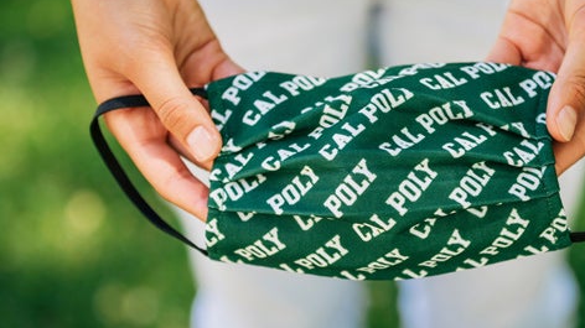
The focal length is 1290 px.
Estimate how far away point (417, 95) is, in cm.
65.8
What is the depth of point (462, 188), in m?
0.65
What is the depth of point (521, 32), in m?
0.71
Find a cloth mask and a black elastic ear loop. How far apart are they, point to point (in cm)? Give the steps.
Cloth mask: pixel (383, 171), depth ≈ 64.5 cm
Black elastic ear loop: pixel (120, 170), depth ≈ 68.9 cm
Gap in the image plane ≈ 14.0 cm
Depth gap = 68.9 − 64.5 = 4.4 cm
Straight-line distance = √(gap in the image plane² + depth gap²) = √(14.0² + 4.4²) = 14.7 cm
